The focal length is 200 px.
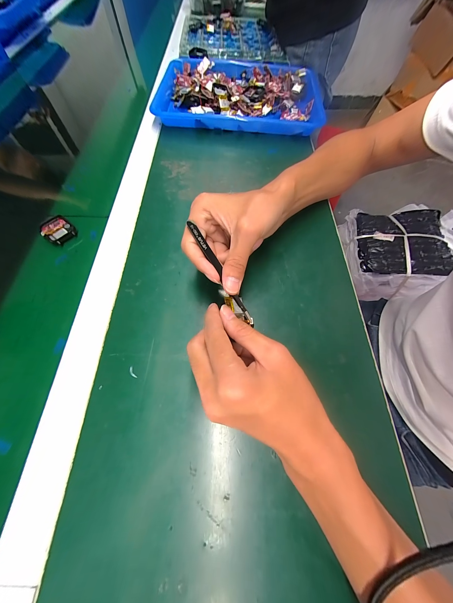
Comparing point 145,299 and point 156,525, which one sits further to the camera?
point 145,299

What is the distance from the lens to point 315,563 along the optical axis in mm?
153

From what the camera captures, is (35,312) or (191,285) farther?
(35,312)

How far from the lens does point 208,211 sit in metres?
0.196

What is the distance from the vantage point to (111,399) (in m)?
0.193

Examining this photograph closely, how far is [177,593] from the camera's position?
0.471 feet

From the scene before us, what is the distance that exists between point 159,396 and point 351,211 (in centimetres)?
88.0

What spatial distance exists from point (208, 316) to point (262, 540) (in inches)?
7.27

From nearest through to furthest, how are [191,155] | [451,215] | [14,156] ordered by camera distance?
[191,155]
[451,215]
[14,156]

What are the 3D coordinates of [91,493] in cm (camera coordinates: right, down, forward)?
(-11.4, 16.3, 16.6)

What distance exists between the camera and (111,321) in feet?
0.743

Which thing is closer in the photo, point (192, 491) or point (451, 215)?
point (192, 491)

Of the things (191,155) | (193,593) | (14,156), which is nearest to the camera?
(193,593)

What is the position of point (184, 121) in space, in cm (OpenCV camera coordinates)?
(-7.8, -33.8, 36.6)

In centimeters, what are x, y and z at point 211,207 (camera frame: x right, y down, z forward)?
(-1.5, -9.4, 19.6)

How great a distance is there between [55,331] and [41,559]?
0.813 m

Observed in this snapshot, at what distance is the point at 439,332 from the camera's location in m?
0.270

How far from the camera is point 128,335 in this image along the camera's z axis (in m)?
0.220

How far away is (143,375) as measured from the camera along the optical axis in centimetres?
20.4

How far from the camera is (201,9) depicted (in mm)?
634

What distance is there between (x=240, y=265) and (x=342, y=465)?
0.170 meters

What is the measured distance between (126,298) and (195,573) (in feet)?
0.813

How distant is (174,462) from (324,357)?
0.588ft
